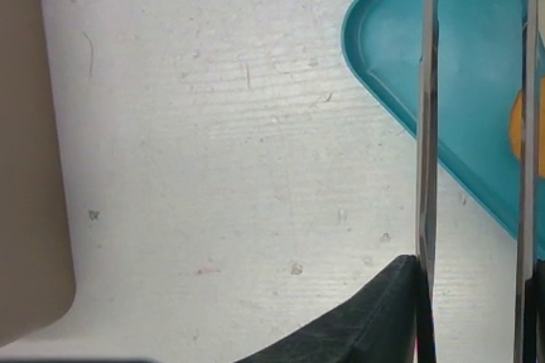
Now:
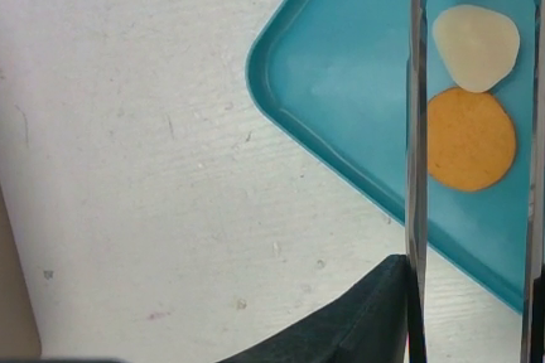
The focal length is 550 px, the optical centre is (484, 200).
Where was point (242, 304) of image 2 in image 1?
[298, 269]
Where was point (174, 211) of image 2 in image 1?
[239, 164]
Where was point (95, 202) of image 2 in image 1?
[155, 145]
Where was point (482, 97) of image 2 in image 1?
out of view
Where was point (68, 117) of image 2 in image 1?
[139, 52]
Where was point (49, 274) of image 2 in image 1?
[95, 214]
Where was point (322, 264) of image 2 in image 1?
[388, 237]
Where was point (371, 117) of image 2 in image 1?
[462, 93]
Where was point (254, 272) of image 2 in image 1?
[315, 238]
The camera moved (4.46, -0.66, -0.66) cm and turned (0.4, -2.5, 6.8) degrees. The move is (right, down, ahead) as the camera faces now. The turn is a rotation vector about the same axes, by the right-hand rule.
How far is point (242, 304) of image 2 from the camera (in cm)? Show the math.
Match in image 1: (298, 269)
Lens distortion: small
Without the rotation = (298, 269) rotated by (-0.4, 2.5, -6.8) degrees = (334, 292)
Parallax in x = 334 - 242 = 92 px
Pixels from centre = 334 - 484 = -150 px
Depth = (focal length * move right - pixels from centre * move ahead) / parallax = (550 * 4.46 - (-150) * (-0.66)) / 92 = (2453 - 99) / 92 = 2354 / 92 = 25.6 cm
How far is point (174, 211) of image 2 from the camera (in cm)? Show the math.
Match in image 1: (239, 164)
Lens distortion: small
Without the rotation = (239, 164) rotated by (-0.4, 2.5, -6.8) degrees = (265, 196)
Parallax in x = 265 - 174 = 91 px
Pixels from centre = 265 - 484 = -219 px
Depth = (focal length * move right - pixels from centre * move ahead) / parallax = (550 * 4.46 - (-219) * (-0.66)) / 91 = (2453 - 144.54) / 91 = 2308.46 / 91 = 25.4 cm
